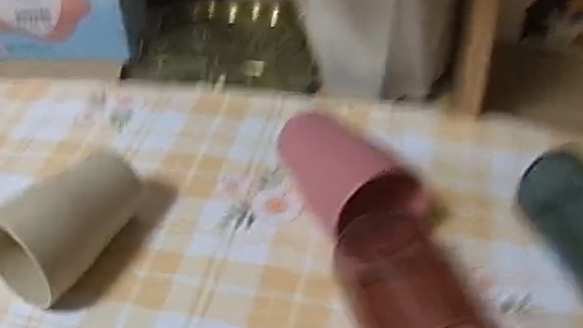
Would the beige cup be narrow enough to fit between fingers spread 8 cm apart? yes
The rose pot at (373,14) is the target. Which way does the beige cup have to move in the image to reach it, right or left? right
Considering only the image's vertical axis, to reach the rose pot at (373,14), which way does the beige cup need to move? up
